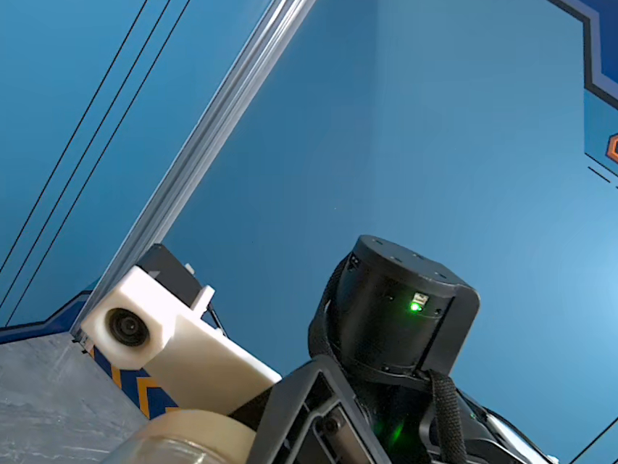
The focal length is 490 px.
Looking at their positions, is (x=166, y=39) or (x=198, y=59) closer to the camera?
(x=166, y=39)

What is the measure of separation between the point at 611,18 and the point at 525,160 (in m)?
0.20

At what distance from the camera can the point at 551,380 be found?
756 millimetres

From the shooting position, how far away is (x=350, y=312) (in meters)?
0.26

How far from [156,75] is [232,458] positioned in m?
0.65

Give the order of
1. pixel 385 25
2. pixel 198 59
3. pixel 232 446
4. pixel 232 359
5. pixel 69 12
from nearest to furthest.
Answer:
pixel 232 446 → pixel 232 359 → pixel 69 12 → pixel 198 59 → pixel 385 25

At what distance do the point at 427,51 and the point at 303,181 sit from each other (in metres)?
0.26

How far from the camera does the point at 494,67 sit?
79.7 cm

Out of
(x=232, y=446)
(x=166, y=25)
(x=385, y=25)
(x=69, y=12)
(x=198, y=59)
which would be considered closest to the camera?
(x=232, y=446)

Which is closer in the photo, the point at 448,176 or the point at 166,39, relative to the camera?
the point at 166,39

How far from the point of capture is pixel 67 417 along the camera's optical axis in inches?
26.66

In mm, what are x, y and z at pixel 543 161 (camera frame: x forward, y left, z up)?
(775, -331, 88)

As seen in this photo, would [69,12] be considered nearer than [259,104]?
Yes

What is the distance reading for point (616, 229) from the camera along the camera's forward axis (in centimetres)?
74.9

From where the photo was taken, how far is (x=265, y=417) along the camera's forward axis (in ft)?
0.51

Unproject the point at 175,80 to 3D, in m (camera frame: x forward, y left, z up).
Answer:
(0.749, 0.206, 0.210)

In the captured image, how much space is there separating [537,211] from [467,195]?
98 millimetres

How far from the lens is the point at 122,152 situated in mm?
740

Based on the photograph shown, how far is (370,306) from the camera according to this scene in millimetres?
254

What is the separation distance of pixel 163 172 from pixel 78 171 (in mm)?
201

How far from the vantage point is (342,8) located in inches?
33.57

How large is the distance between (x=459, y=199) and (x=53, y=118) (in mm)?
587

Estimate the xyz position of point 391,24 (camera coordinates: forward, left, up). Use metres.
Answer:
(0.833, -0.120, 0.296)
